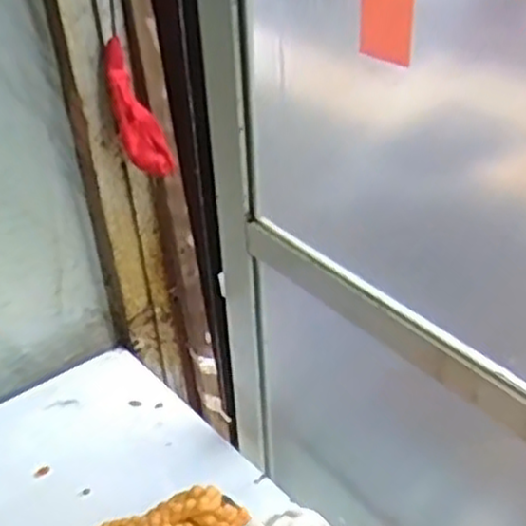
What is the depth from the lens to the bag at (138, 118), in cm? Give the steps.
Opposite edges: (105, 47), (166, 176)
Actual span across the view ≈ 17.8 cm
Span in pixels = √((166 − 105)² + (176 − 47)²) = 143 px
Focal length ≈ 740 px
Depth = focal length × actual span ÷ span in pixels = 740 × 17.8 ÷ 143 = 92.1 cm
